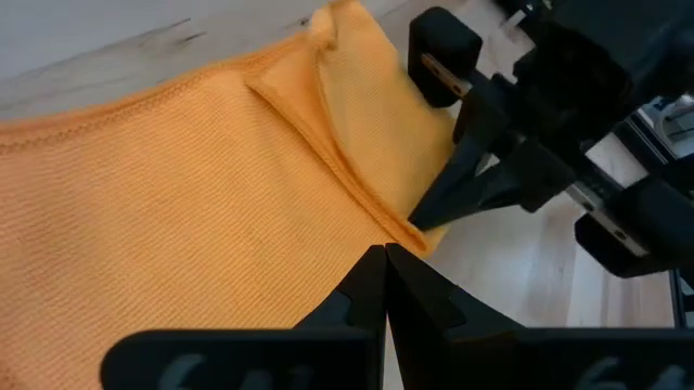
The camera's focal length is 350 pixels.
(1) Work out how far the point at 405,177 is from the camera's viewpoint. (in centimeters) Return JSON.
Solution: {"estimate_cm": 21.5}
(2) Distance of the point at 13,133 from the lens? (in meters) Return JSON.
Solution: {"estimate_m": 0.126}
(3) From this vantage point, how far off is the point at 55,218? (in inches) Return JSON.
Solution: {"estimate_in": 4.8}
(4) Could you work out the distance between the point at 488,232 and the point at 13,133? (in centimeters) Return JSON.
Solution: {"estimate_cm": 25.2}
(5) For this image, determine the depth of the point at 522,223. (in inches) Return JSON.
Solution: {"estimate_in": 10.6}
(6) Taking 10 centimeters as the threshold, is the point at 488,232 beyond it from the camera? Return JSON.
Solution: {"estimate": true}
